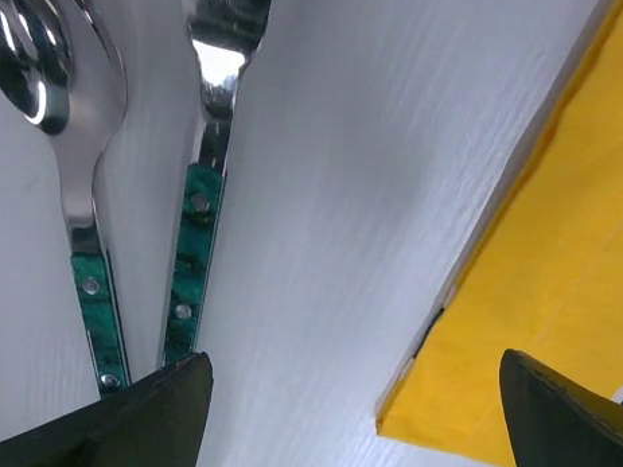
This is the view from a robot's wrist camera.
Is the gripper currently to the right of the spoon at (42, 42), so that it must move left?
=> yes
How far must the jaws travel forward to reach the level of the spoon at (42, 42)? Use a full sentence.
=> The gripper's remaining advance to be level with the spoon at (42, 42) is 58 mm.
